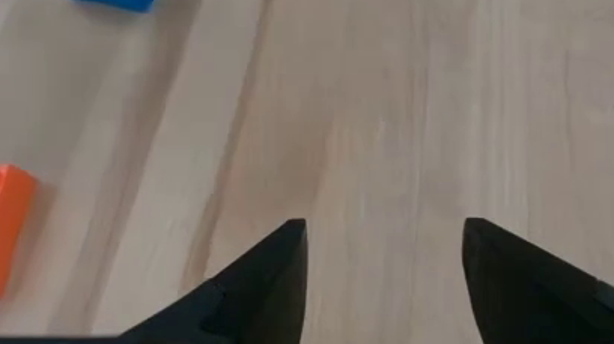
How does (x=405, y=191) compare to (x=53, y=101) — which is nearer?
(x=405, y=191)

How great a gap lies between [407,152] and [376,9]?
91 mm

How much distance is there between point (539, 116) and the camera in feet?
0.717

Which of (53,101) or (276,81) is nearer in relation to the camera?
(276,81)

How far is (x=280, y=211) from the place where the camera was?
227 mm

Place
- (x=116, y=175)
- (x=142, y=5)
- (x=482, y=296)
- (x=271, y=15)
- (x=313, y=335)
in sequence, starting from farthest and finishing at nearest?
(x=142, y=5) → (x=271, y=15) → (x=116, y=175) → (x=313, y=335) → (x=482, y=296)

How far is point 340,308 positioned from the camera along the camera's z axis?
20.4cm

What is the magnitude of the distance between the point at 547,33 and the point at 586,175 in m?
0.078

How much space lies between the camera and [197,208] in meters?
0.238

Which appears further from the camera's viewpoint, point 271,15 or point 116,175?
point 271,15

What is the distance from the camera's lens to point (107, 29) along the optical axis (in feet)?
0.997

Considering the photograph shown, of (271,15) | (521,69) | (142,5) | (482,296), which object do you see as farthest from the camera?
(142,5)

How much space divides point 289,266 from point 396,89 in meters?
0.174

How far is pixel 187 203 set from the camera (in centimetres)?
24.0

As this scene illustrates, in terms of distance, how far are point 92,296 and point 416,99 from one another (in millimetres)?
178

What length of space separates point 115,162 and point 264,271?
0.204 metres

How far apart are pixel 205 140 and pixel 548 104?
0.554ft

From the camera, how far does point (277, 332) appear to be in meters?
0.078

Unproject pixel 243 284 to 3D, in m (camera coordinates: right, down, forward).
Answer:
(-0.009, 0.017, 0.074)

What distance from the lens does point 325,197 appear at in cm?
22.5

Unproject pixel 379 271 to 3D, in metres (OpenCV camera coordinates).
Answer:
(0.031, 0.042, 0.206)

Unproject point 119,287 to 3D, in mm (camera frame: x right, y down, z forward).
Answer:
(-85, 53, 230)

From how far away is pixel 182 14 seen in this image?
11.62 inches
